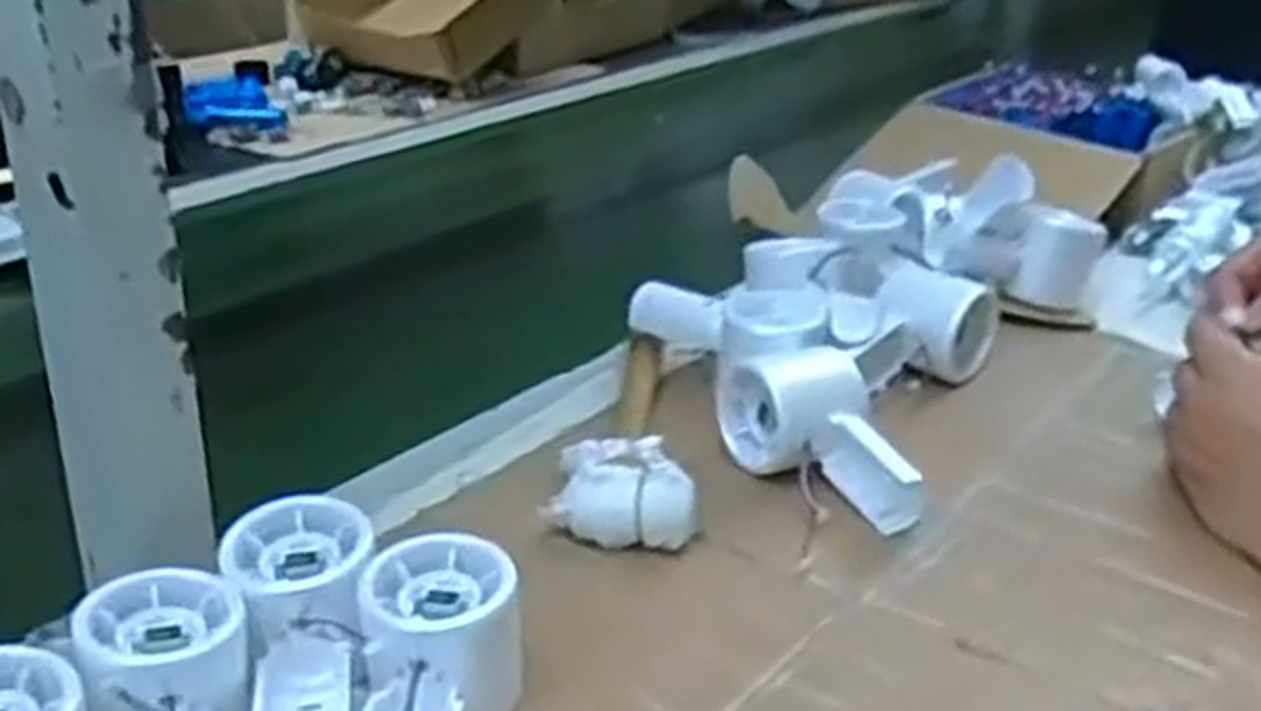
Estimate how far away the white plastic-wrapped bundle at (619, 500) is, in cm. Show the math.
Edges: (541, 510), (697, 510)
True span: about 7.4 cm
Span in pixels = 697 - 541 = 156 px
Focal length: about 1340 px
Depth = focal length * true span / span in pixels = 1340 * 7.4 / 156 = 63.6 cm
